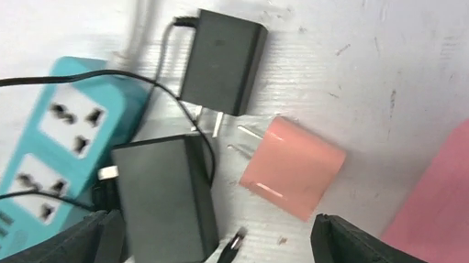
Counting only the direction the gripper points, the blue cube socket at pixel (84, 119) is ahead of the jaw tips by 84 millimetres.
Horizontally, the blue cube socket at pixel (84, 119) is offset from the gripper to the left.
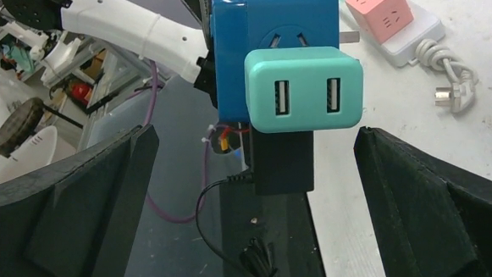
Horizontally, the teal plug at pixel (303, 80) is offset from the gripper to the right.
